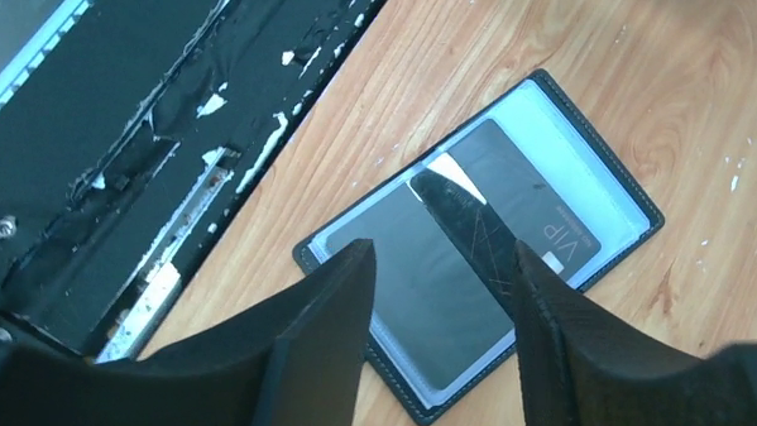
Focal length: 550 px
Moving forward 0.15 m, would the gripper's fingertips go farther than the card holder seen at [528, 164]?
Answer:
Yes.
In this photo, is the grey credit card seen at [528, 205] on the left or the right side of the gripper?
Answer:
right
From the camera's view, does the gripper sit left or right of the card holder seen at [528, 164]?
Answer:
left
